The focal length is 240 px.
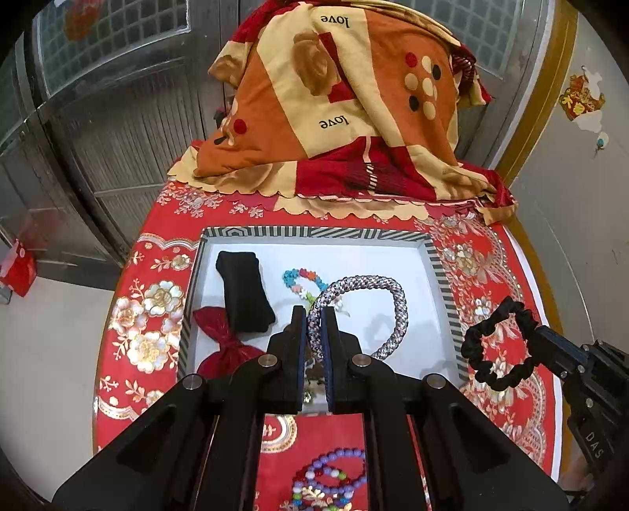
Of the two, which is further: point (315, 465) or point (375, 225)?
point (375, 225)

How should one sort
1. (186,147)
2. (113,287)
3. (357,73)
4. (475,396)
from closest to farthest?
(475,396) < (357,73) < (186,147) < (113,287)

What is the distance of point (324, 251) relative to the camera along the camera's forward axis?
344 millimetres

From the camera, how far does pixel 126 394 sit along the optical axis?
0.20 metres

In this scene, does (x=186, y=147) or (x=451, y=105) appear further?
(x=186, y=147)

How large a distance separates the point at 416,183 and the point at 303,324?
42.9 cm

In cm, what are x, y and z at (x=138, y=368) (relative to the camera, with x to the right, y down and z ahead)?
(-22.0, 14.2, 22.4)

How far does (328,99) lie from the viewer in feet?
1.29

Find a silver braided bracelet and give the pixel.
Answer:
(369, 310)

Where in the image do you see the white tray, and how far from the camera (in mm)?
(314,232), 328 mm

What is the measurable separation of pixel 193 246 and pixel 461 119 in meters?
0.76

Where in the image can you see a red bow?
(223, 342)

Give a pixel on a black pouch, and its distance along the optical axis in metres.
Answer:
(244,292), 0.260 metres

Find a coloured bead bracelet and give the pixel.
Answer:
(302, 280)

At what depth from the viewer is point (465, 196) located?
0.43 metres

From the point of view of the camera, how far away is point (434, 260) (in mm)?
321

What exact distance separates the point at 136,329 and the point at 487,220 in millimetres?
652

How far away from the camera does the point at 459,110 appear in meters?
0.51

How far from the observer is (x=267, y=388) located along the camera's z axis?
7.0 cm

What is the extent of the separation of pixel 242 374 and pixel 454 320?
0.29 metres

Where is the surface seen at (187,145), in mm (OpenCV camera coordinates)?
(-381, -343, 616)

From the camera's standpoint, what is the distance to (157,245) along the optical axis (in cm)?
32.7

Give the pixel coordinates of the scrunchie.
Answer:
(497, 344)
